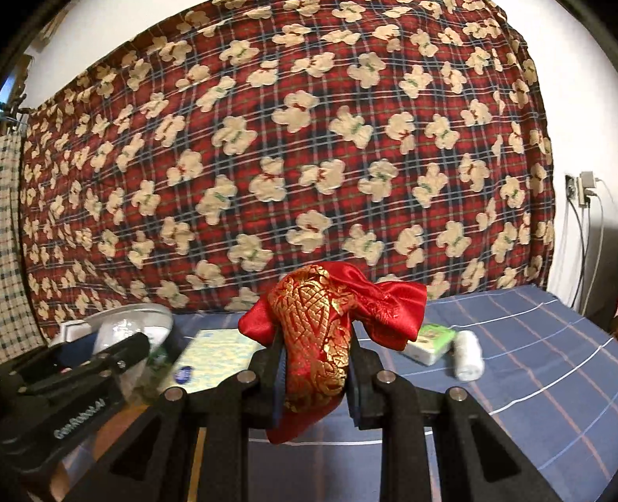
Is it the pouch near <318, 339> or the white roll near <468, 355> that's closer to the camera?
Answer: The pouch is in front.
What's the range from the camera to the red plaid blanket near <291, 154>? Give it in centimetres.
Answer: Depth: 37.8 cm.
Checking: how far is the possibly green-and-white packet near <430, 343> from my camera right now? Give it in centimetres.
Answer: 26.4 cm, roughly.
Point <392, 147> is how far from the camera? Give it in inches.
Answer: That's 14.9 in.
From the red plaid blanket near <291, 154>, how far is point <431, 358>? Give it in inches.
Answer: About 14.4 in apart.
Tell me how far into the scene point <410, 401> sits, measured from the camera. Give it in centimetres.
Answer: I'd estimate 6.0 cm.
